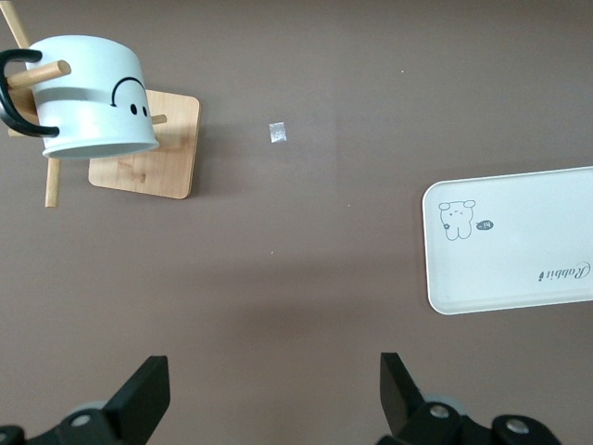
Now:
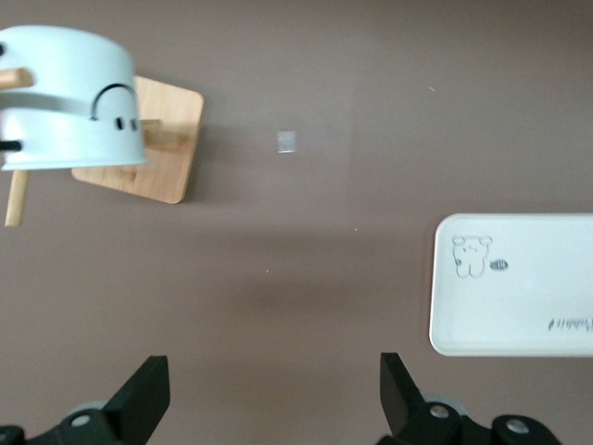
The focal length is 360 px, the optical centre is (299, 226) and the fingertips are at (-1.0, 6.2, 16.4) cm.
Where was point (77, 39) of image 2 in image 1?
[97, 43]
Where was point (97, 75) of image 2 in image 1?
[114, 70]
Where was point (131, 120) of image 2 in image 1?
[142, 107]
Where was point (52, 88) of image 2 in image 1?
[80, 82]
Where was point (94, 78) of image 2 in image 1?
[112, 73]
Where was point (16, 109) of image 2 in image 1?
[53, 102]
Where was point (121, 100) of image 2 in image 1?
[133, 90]
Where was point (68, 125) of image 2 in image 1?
[93, 111]
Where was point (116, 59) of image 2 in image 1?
[128, 58]
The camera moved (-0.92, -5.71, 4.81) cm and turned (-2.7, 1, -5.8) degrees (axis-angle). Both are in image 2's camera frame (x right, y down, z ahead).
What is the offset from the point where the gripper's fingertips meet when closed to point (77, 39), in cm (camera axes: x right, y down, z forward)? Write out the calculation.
Same point in image 1: (97, 43)
Lens distortion: small
With the camera's turn undone = (97, 43) rotated by (2.7, -1, 5.8) degrees = (104, -2)
Shift in y = -2 - 39 = -41 px
Pixels from centre = -2 - 226 = -228 px
Depth = (focal length * move down - pixels from centre * move ahead) / shift = (360 * (-5.71) - (-228) * 4.81) / (-41) = (-2055.6 - (-1096.68)) / (-41) = -958.92 / (-41) = 23.4 cm
Right of the camera ~ -14.6 cm
Down from the camera ~ -12.3 cm
From the fingertips = (right, down, depth) - fingertips = (-14.6, -12.3, 23.4) - (-1.0, 6.2, 16.4) = (-13.6, -18.5, 7.0) cm
Between the fingers? no
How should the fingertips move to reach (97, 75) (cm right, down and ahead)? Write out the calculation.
Same point in image 1: (114, 70)
Lens distortion: small
With the camera's turn undone = (114, 70) rotated by (2.7, -1, 5.8) degrees = (120, 29)
Shift in y = 29 - 75 = -46 px
Pixels from centre = 29 - 226 = -197 px
Depth = (focal length * move down - pixels from centre * move ahead) / shift = (360 * (-5.71) - (-197) * 4.81) / (-46) = (-2055.6 - (-947.57)) / (-46) = -1108.03 / (-46) = 24.1 cm
Right of the camera ~ -13.7 cm
Down from the camera ~ -10.2 cm
From the fingertips = (right, down, depth) - fingertips = (-13.7, -10.2, 24.1) - (-1.0, 6.2, 16.4) = (-12.7, -16.4, 7.7) cm
Between the fingers? no
